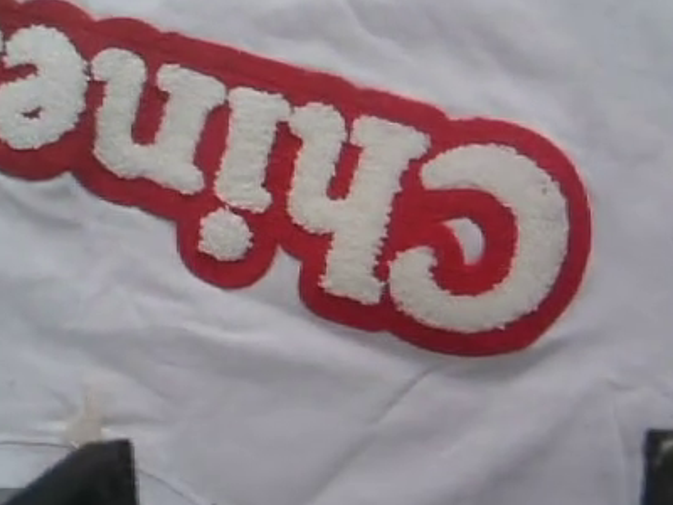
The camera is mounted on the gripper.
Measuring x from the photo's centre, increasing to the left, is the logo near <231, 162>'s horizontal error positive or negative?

positive

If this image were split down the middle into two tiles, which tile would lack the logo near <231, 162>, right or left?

right

